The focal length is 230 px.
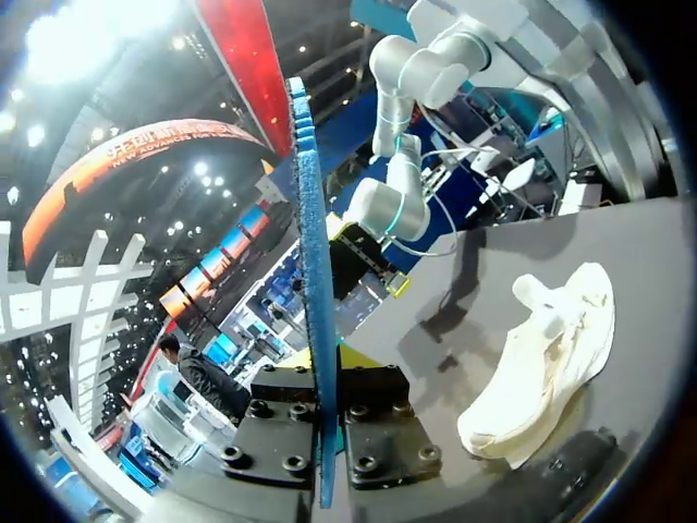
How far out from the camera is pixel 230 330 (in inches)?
230.01

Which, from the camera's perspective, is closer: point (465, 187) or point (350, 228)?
point (350, 228)

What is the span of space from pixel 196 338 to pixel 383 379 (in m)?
7.734

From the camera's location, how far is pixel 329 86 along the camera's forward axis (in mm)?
4588

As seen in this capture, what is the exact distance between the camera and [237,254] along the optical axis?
607.9 centimetres

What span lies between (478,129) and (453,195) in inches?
87.54

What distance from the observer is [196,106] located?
9.755ft

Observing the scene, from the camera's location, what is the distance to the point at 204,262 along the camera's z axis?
19.661 feet

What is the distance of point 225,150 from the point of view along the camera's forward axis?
169.20 inches

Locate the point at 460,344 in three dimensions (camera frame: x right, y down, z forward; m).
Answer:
(0.241, 0.170, 0.403)

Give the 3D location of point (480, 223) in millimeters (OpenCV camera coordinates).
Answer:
(1572, -420, 2241)

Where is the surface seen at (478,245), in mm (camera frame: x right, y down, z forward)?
(433, -49, 636)

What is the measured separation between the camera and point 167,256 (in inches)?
198.27

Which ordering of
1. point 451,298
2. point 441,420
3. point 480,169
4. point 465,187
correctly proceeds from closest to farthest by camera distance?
point 441,420 < point 451,298 < point 480,169 < point 465,187

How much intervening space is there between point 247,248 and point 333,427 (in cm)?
657.3

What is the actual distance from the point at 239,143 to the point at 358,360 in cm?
560.4

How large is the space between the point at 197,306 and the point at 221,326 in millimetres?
1038

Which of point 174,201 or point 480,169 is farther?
point 174,201

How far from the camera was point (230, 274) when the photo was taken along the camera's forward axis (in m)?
6.061

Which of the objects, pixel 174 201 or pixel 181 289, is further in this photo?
pixel 181 289

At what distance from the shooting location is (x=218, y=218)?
5809mm

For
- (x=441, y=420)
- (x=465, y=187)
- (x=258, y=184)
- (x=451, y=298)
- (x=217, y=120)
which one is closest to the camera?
(x=441, y=420)

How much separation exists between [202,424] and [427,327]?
5.881 m
